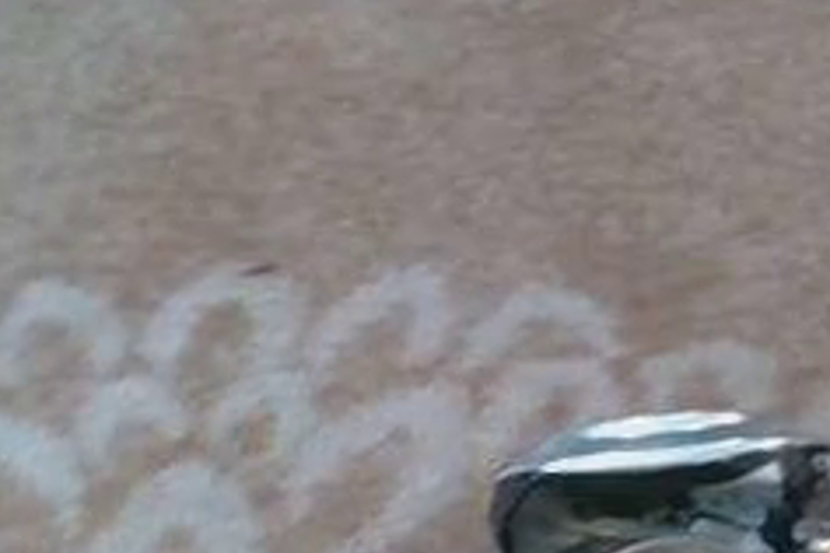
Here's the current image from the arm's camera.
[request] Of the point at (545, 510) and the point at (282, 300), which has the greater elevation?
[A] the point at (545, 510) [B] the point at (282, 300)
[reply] A
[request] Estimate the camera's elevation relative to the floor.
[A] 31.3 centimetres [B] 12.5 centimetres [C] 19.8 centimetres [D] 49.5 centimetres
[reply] C
